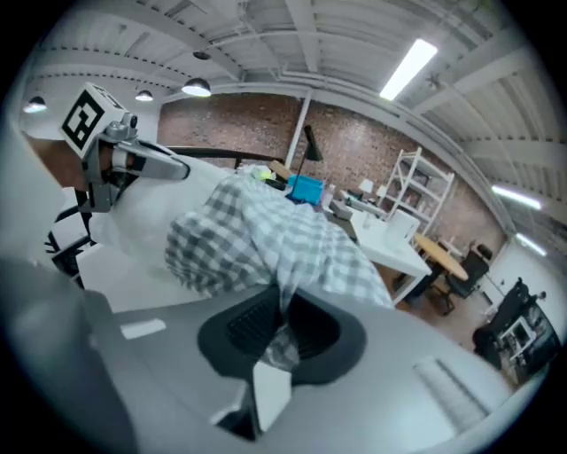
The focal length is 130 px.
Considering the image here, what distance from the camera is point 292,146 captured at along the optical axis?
2.54 m

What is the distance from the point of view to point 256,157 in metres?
1.76

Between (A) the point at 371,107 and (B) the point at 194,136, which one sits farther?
(B) the point at 194,136

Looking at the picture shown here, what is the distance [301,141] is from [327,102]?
99.1cm

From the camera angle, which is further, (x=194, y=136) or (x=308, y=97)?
(x=194, y=136)

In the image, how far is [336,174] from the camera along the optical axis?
2614 millimetres

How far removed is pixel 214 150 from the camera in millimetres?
1020

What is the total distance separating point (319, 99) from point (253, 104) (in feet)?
4.96

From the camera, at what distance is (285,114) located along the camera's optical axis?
245.3 cm

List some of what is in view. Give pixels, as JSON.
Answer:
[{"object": "checked pillowcase", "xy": [266, 239]}]

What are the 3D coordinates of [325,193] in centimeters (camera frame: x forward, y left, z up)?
(106.7, -33.5, 22.4)

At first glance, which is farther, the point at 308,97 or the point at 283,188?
the point at 308,97

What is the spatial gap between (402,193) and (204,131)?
4986mm

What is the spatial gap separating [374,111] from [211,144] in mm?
4047

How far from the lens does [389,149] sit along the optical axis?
6.891 ft

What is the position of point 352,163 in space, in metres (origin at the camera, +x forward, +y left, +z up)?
(2.445, -1.371, 1.168)

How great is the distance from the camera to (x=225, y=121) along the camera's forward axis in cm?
284.5

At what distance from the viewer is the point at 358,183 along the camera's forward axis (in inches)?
100.09
